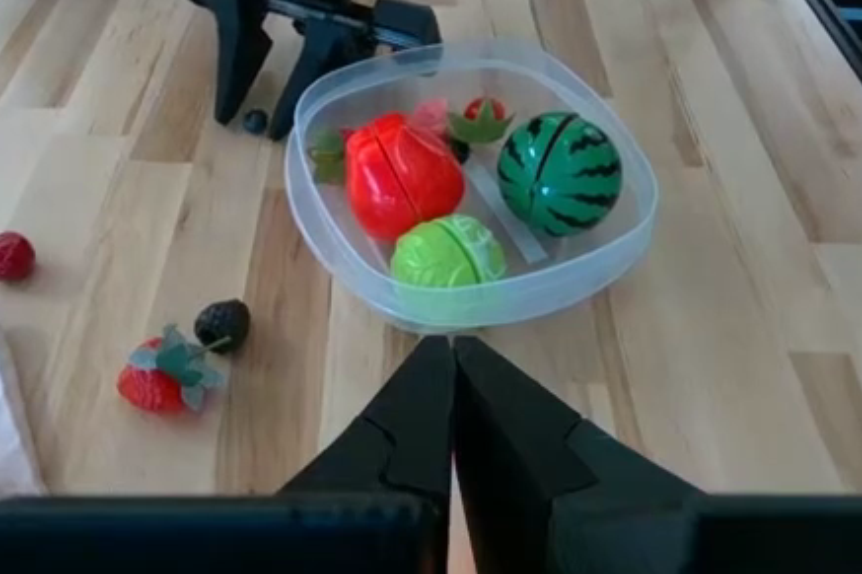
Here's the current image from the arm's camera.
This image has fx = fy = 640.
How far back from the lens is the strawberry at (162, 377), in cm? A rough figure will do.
27cm

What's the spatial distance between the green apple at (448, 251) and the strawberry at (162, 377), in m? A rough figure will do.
0.14m

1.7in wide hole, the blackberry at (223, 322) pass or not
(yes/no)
Yes

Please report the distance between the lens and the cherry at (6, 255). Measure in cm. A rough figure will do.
31cm

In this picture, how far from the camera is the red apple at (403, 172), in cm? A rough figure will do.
31cm

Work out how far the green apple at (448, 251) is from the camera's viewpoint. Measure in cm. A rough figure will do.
29cm

